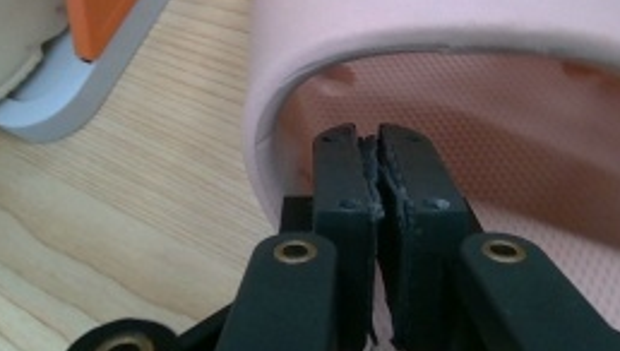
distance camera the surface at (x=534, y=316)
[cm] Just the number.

5.9

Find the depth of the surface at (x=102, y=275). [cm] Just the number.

16.1

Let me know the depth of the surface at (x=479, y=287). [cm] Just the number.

6.5

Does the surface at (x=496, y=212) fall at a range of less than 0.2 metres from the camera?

Yes.

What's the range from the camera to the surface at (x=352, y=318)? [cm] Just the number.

7.9

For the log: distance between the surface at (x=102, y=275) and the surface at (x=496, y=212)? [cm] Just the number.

11.5

